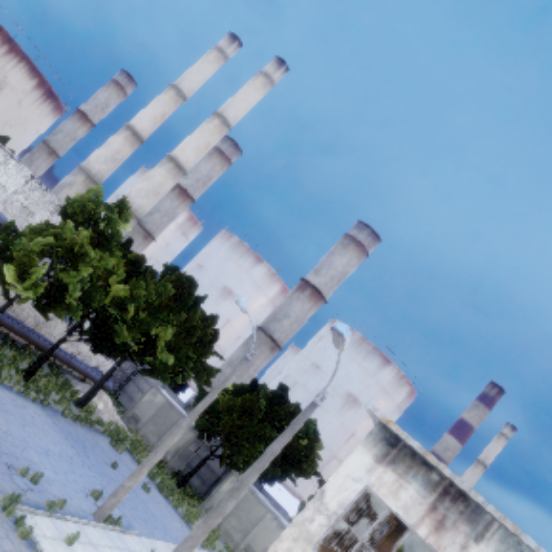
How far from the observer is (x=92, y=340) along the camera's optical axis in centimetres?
3100

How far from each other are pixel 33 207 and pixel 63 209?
5925mm

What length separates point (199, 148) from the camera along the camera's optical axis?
5681cm

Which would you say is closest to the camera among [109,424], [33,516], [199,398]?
[33,516]

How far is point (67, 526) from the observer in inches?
834

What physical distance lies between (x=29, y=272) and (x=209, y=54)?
136 feet

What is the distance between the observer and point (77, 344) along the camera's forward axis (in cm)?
4274

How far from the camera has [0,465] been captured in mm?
20743

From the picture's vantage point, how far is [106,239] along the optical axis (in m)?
28.9

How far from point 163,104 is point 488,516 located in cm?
5124

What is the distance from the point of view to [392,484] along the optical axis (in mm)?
19989

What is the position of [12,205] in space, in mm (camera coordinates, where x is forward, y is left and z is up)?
(32489, 14345, 3877)

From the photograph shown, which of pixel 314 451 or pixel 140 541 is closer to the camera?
pixel 140 541

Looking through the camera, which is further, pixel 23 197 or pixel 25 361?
pixel 25 361

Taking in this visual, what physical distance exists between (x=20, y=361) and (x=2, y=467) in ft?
43.8

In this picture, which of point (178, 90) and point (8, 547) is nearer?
point (8, 547)

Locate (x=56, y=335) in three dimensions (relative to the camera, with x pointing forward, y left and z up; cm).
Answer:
(4068, 1484, -389)

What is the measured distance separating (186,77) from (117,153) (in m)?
10.6

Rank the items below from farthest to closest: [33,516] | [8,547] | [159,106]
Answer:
[159,106]
[33,516]
[8,547]

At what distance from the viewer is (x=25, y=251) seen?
2674 centimetres

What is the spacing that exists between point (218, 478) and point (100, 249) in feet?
74.2

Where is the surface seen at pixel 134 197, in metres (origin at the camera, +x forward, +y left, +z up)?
(55.12, 13.04, 7.24)

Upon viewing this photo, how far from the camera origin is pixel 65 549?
64.3 feet
